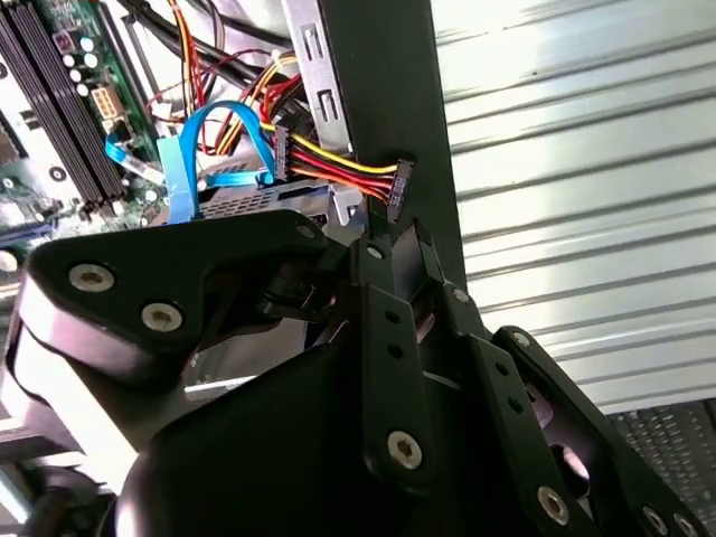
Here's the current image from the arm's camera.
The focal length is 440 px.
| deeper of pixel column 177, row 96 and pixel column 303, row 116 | pixel column 177, row 96 |
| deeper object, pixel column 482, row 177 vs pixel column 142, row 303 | pixel column 482, row 177 |
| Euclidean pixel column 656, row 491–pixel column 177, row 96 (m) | 0.335 |
